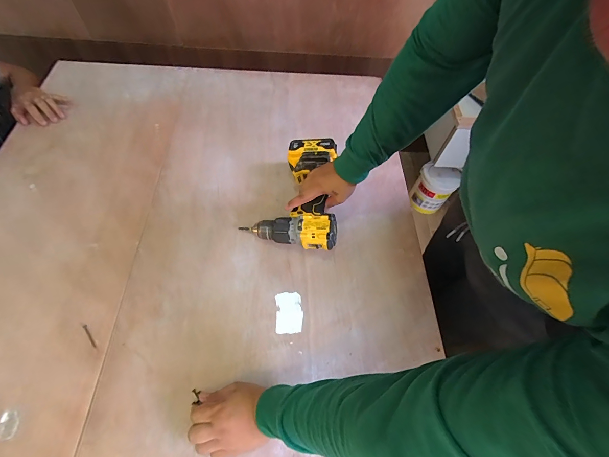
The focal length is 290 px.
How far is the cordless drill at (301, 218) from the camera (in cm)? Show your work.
Edges: (305, 139), (305, 249)
Real span ≈ 23.6 cm
Apparent span = 249 - 139 = 110 px
Depth = focal length × real span / apparent span = 290 × 23.6 / 110 = 62.2 cm
